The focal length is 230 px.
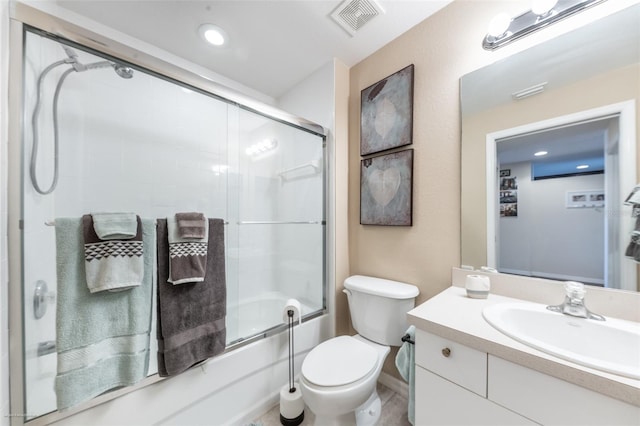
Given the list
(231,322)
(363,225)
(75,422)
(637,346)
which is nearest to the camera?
(637,346)

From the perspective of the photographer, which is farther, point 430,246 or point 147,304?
point 430,246

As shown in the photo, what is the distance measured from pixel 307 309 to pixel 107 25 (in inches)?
89.7

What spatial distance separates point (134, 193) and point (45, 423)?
1051 mm

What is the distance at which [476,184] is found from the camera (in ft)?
3.98

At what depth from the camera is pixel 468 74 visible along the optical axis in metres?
1.25

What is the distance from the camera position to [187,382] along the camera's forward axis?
1108mm

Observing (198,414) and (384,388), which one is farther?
(384,388)

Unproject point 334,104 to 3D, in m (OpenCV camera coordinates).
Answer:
(0.11, -0.83, 1.77)

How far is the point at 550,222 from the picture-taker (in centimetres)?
103

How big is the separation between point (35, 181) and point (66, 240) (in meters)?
0.35

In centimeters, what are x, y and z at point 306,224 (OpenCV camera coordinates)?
(-11, 9, 189)

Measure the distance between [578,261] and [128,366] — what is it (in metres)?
1.87

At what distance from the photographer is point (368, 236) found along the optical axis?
68.1 inches

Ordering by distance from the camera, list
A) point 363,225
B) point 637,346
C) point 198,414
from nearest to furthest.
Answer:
1. point 637,346
2. point 198,414
3. point 363,225

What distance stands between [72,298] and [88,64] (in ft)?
3.23

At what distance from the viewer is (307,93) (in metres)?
1.98

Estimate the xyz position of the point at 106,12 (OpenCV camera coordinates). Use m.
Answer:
(-1.24, -1.17, 1.35)

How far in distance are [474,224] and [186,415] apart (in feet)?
5.62

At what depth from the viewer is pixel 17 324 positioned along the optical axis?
792mm

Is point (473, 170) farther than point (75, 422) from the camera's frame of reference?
Yes

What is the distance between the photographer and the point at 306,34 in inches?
59.8

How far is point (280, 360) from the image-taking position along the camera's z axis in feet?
4.86
